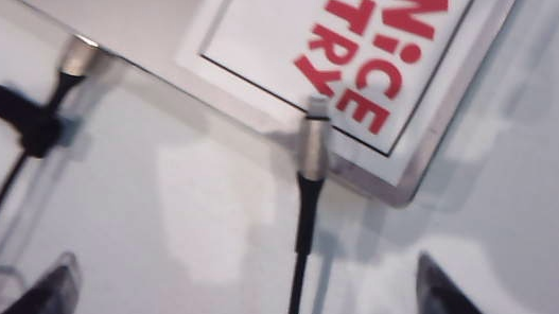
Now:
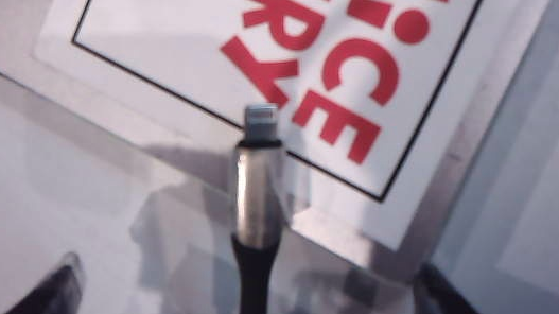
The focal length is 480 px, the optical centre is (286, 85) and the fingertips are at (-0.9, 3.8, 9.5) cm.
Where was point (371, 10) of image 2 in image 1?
[387, 42]
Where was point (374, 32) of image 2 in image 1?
[388, 55]
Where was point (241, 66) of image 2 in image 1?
[305, 73]
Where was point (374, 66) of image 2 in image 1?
[387, 76]
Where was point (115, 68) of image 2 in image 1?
[224, 71]
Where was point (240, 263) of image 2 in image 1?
[300, 189]
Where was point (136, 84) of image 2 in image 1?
[237, 81]
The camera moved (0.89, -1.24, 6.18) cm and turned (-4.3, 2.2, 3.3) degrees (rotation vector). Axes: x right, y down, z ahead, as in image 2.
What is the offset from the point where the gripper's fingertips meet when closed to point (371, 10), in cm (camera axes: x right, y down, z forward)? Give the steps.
Same point in image 1: (387, 42)
Lens distortion: small
With the camera's turn undone = (387, 42) rotated by (4.3, -2.2, -3.3) degrees = (365, 1)
Shift in y = 1 - 10 = -9 px, too small to triangulate
Estimated depth ≈ 9.2 cm
Right of the camera = (x - centre x) · depth / focal length = (371 - 286) · 9.2 / 480 = 1.6 cm
Down from the camera = (y - centre y) · depth / focal length = (10 - 85) · 9.2 / 480 = -1.4 cm
Offset = (right, down, depth) - fingertips = (1.6, -1.4, 9.2) - (-0.9, 3.8, 9.5) = (2.5, -5.2, -0.3) cm
If I closed now, would that point be between the fingertips? no
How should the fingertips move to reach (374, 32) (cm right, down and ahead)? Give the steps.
Same point in image 1: (388, 55)
Lens distortion: small
With the camera's turn undone = (388, 55) rotated by (4.3, -2.2, -3.3) degrees = (367, 14)
Shift in y = 14 - 32 = -18 px
Pixels from centre = 14 - 85 = -71 px
Depth = (focal length · move down - pixels from centre · move ahead) / shift = (480 · (-1.24) - (-71) · 6.18) / (-18) = (-595.2 - (-438.78)) / (-18) = -156.42 / (-18) = 8.7 cm
Right of the camera = (x - centre x) · depth / focal length = (374 - 286) · 8.7 / 480 = 1.6 cm
Down from the camera = (y - centre y) · depth / focal length = (32 - 85) · 8.7 / 480 = -1.0 cm
Offset = (right, down, depth) - fingertips = (1.6, -1.0, 8.7) - (-0.9, 3.8, 9.5) = (2.5, -4.8, -0.8) cm
If I closed now, would that point be between the fingertips? no
